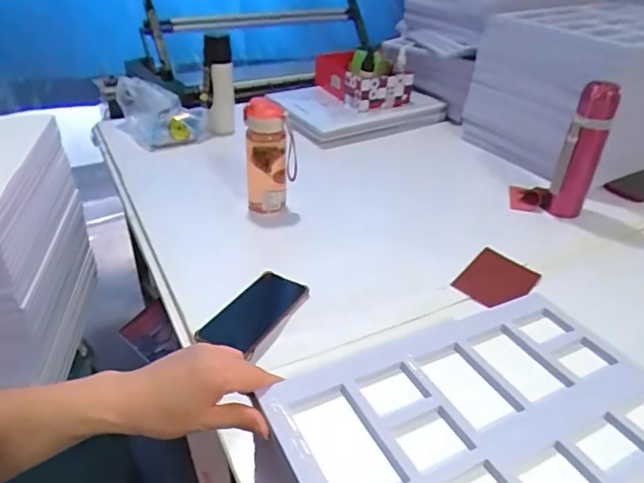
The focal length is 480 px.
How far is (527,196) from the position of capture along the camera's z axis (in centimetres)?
100.2

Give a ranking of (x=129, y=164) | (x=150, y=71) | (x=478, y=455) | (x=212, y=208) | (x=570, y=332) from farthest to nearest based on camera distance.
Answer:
(x=150, y=71)
(x=129, y=164)
(x=212, y=208)
(x=570, y=332)
(x=478, y=455)

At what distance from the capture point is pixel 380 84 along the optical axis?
127.2 centimetres

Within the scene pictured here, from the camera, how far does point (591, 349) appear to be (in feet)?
1.635

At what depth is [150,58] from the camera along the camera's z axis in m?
1.611

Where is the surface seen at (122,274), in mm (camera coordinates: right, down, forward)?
(-843, 138, 2034)

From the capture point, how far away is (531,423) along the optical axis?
402 millimetres

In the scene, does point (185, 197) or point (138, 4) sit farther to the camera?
point (138, 4)

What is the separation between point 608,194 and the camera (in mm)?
1068

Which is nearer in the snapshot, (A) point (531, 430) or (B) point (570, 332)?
(A) point (531, 430)

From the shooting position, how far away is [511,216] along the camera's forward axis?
0.995 metres

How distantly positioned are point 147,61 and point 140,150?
61.4 cm

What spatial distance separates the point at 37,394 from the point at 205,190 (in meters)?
0.683

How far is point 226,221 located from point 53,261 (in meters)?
0.317

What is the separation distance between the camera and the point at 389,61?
4.363 ft

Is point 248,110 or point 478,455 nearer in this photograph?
point 478,455

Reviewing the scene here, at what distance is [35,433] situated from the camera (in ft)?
1.203

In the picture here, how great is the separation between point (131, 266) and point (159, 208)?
39.51 inches

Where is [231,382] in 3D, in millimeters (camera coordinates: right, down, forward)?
(-72, 112, 383)

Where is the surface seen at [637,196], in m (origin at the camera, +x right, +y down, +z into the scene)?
(0.699, -0.100, 1.066)

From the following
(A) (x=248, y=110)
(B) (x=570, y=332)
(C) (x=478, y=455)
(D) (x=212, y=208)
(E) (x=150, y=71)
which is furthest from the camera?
(E) (x=150, y=71)

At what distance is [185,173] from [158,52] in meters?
0.731

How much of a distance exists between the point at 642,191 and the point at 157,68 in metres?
1.453
